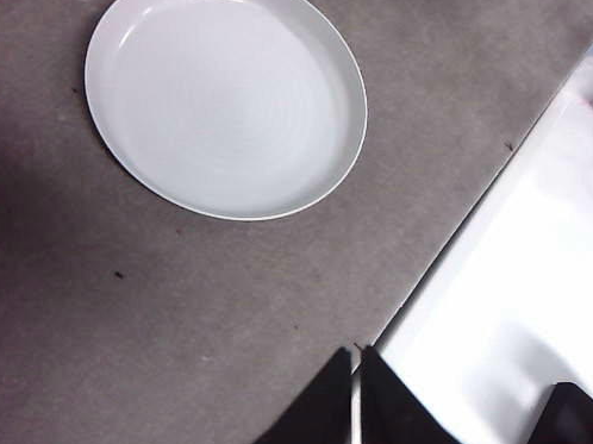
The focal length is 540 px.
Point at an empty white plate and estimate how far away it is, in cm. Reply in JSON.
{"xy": [226, 89], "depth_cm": 38.0}
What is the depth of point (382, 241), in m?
0.397
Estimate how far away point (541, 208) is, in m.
0.458
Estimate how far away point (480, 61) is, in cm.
47.8
